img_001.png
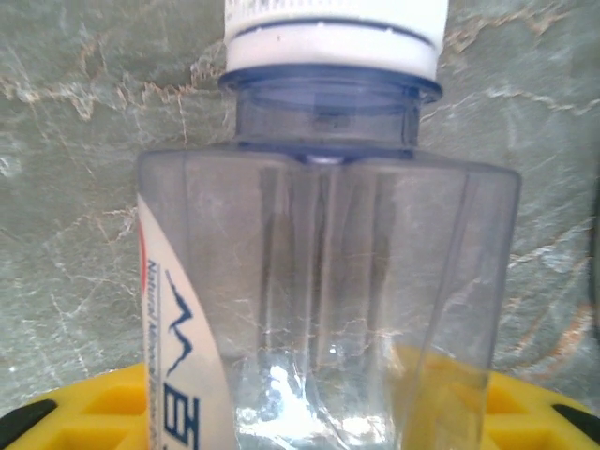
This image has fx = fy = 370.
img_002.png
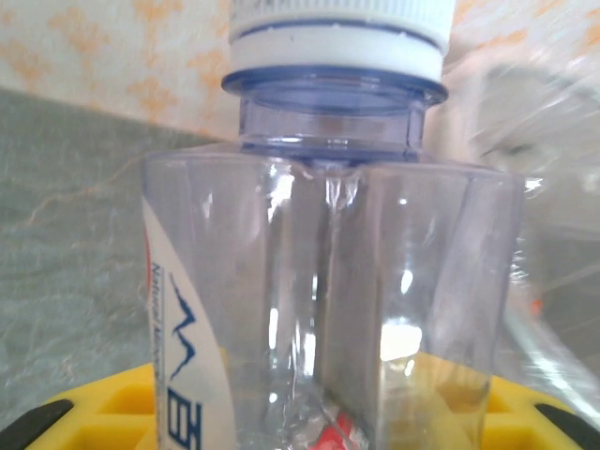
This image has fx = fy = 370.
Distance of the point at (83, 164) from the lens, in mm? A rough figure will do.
425 mm or so.
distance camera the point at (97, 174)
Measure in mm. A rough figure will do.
It's roughly 424 mm from the lens.
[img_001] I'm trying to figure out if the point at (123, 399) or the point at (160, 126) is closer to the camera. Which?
The point at (123, 399), by the look of it.
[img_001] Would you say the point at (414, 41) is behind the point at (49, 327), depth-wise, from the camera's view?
nope
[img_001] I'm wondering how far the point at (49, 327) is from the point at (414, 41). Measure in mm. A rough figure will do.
approx 115 mm
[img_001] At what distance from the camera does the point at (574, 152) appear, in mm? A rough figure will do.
Around 109 mm.
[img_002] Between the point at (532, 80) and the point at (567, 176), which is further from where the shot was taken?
It would be the point at (567, 176).
